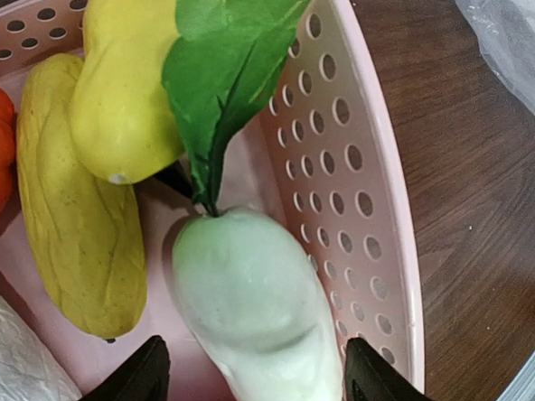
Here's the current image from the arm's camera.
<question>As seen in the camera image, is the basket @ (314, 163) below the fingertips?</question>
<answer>No.</answer>
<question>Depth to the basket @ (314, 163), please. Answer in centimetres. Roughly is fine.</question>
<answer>The range from the camera to the basket is 11 centimetres.</answer>
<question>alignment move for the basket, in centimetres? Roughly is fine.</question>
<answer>Lining the jaws up with the basket requires a translation of 2 centimetres to the right and 5 centimetres up.</answer>
